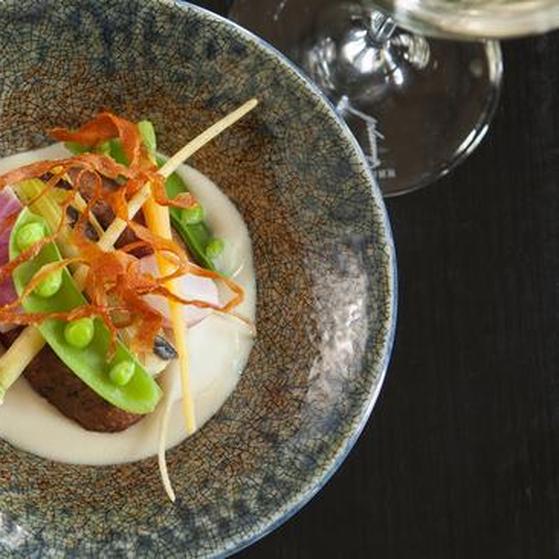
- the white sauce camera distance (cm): 49
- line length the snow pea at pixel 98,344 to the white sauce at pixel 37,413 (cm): 3
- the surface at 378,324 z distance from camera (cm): 47
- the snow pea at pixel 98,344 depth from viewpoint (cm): 47
